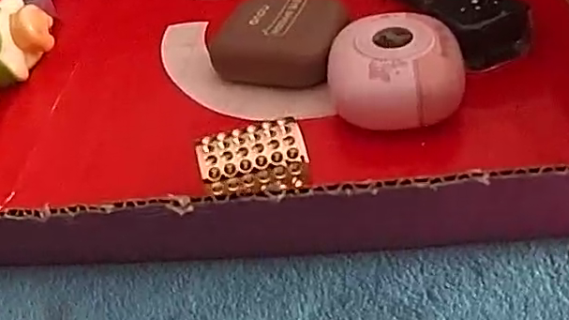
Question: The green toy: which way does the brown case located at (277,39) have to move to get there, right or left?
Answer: left

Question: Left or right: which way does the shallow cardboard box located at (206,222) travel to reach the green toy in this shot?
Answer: left

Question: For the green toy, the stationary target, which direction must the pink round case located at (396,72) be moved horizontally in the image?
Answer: left

